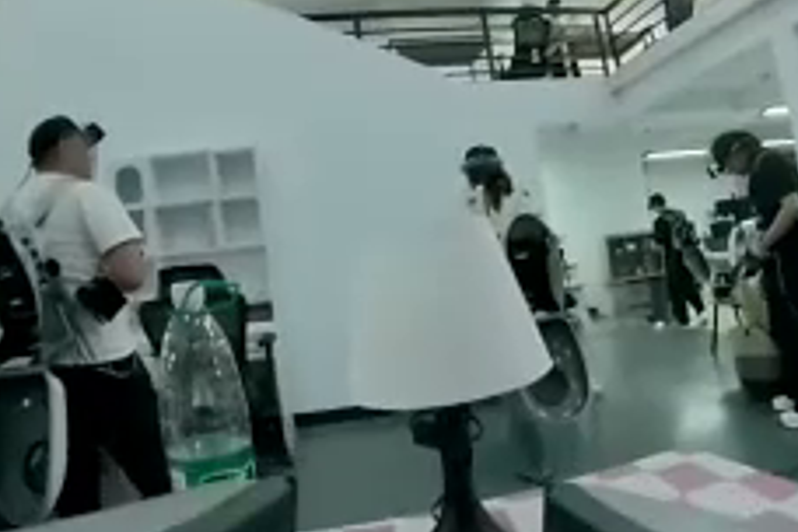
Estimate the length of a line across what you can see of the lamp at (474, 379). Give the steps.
Real span ≈ 14.4 cm
Opposite edges: (400, 412), (544, 349)
Span in pixels = √((544 - 400)² + (412 - 349)²) = 157 px
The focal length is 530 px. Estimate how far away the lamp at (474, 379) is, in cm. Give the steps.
Depth = focal length · real span / span in pixels = 530 · 14.4 / 157 = 48.6 cm
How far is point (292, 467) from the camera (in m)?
2.465
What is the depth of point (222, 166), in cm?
299.2
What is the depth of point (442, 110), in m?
3.403
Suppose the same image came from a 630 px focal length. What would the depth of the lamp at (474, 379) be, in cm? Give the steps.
Depth = focal length · real span / span in pixels = 630 · 14.4 / 157 = 57.8 cm
